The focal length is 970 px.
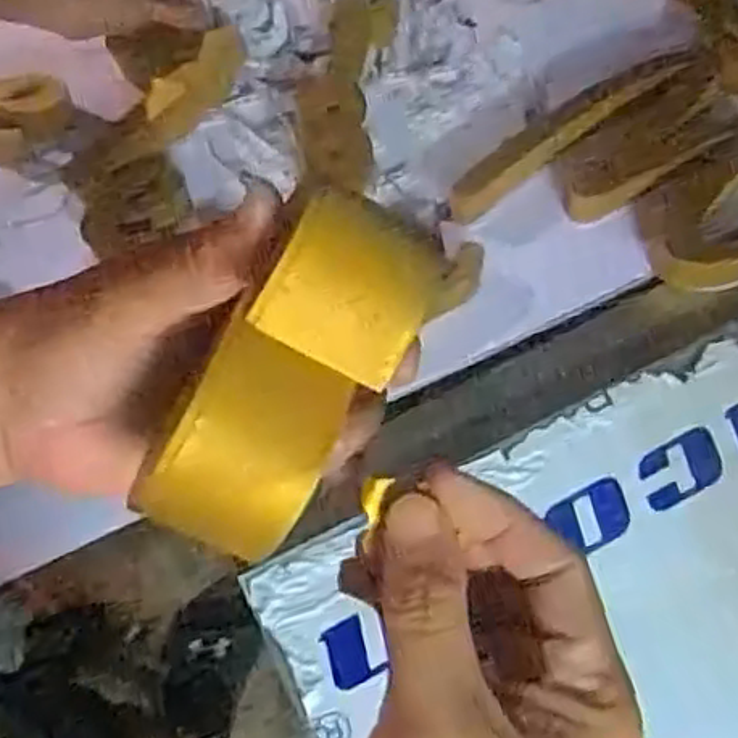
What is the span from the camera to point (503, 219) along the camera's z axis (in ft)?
2.684

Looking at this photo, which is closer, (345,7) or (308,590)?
(308,590)

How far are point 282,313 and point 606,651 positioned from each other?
132 millimetres

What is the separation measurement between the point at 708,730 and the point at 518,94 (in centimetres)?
55.3

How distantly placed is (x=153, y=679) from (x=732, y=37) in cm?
106.9

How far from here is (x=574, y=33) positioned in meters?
0.901

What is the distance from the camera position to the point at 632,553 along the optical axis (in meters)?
0.687

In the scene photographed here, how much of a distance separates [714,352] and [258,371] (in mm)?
560

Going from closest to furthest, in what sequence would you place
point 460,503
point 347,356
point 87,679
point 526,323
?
point 347,356, point 460,503, point 526,323, point 87,679

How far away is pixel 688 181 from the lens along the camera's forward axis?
2.642ft

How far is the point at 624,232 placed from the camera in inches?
31.67

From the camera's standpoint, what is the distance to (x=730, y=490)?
0.703 m

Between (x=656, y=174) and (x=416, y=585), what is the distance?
2.066 ft

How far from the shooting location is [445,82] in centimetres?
87.9

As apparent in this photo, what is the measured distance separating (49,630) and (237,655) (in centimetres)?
26.5

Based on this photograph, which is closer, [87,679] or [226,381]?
[226,381]

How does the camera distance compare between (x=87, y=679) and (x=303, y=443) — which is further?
(x=87, y=679)

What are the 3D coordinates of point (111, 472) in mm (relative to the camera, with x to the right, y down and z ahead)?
(-85, 34, 330)

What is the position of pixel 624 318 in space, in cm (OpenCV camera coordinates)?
(21.0, -4.2, 78.5)

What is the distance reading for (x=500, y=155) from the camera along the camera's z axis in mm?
831

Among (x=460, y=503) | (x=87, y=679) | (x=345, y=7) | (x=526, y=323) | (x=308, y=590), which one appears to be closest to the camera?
(x=460, y=503)

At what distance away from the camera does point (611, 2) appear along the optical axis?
91.0 cm

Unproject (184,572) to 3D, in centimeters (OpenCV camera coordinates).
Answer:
(-26.4, 29.2, 143.3)
